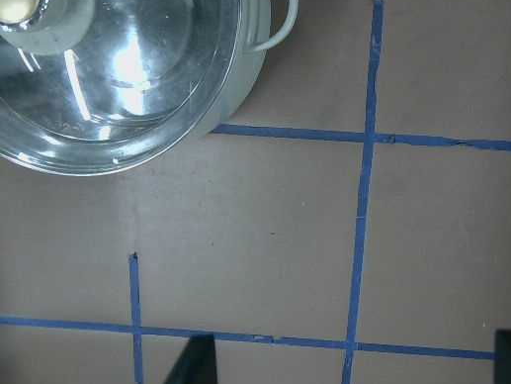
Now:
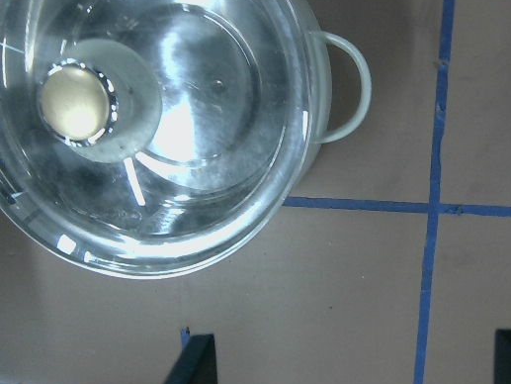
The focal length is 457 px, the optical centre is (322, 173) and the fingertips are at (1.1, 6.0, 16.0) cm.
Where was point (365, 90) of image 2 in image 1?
[291, 1]
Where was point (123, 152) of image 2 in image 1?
[58, 46]
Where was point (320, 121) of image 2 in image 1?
[251, 30]
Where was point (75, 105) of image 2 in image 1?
out of view
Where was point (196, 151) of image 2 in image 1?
[140, 73]
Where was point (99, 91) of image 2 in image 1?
out of view
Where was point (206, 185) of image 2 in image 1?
[150, 107]
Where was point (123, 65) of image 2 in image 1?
out of view
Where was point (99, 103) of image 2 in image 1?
out of view
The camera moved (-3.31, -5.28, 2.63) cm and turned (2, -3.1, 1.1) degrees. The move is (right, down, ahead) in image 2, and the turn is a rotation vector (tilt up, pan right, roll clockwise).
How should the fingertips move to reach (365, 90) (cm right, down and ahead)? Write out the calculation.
In image 1: (291, 1)
Lens distortion: small
With the camera's turn undone = (291, 1) rotated by (-2, 3.1, -1.1) degrees = (313, 20)
Shift in y = 20 - 90 = -70 px
Pixels from centre = 20 - 173 = -153 px
Depth = (focal length · move down - pixels from centre · move ahead) / shift = (457 · (-5.28) - (-153) · 2.63) / (-70) = (-2412.96 - (-402.39)) / (-70) = -2010.57 / (-70) = 28.7 cm
Right of the camera = (x - centre x) · depth / focal length = (365 - 322) · 28.7 / 457 = 2.7 cm
Down from the camera = (y - centre y) · depth / focal length = (90 - 173) · 28.7 / 457 = -5.2 cm
Offset = (right, down, depth) - fingertips = (2.7, -5.2, 28.7) - (1.1, 6.0, 16.0) = (1.6, -11.2, 12.7) cm
Between the fingers? no
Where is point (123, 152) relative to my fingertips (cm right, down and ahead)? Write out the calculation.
In image 1: (58, 46)
Lens distortion: small
With the camera's turn undone = (58, 46) rotated by (-2, 3.1, -1.1) degrees = (90, 71)
Shift in y = 71 - 152 = -81 px
Pixels from centre = 71 - 173 = -102 px
Depth = (focal length · move down - pixels from centre · move ahead) / shift = (457 · (-5.28) - (-102) · 2.63) / (-81) = (-2412.96 - (-268.26)) / (-81) = -2144.7 / (-81) = 26.5 cm
Right of the camera = (x - centre x) · depth / focal length = (123 - 322) · 26.5 / 457 = -11.5 cm
Down from the camera = (y - centre y) · depth / focal length = (152 - 173) · 26.5 / 457 = -1.2 cm
Offset = (right, down, depth) - fingertips = (-11.5, -1.2, 26.5) - (1.1, 6.0, 16.0) = (-12.6, -7.2, 10.5) cm
Between the fingers? no
